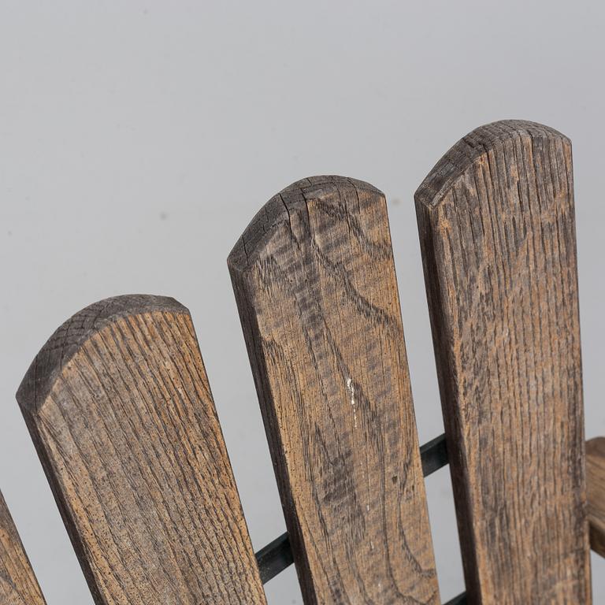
> 100 cm: is pixel column 113, row 427 farther than that from the camera? True or false?
False
> does pixel column 173, row 362 sit closer to the lens than the wooden slat at column 510, row 361 does
True or false?
True
> What distance is there between pixel column 173, row 362 and the wooden slat at column 510, row 361? Answer in a sentence.
Taking depth into account, pixel column 173, row 362 and the wooden slat at column 510, row 361 are 18.2 cm apart.
